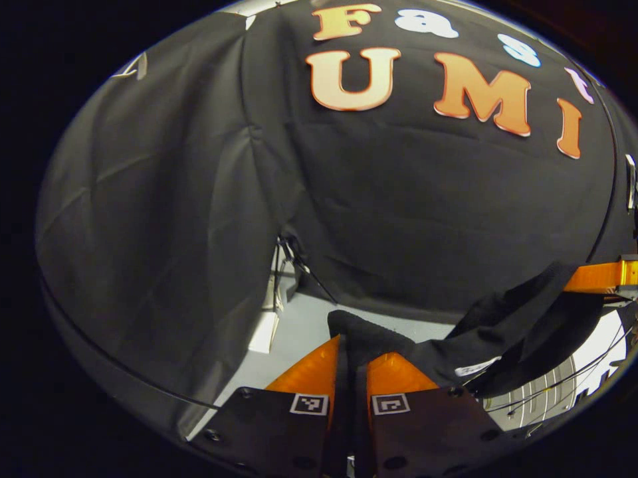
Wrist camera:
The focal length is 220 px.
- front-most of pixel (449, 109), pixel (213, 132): pixel (449, 109)
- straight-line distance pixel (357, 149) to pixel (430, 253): 58.9cm
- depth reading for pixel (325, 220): 92.2cm
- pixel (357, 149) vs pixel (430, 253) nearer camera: pixel (357, 149)
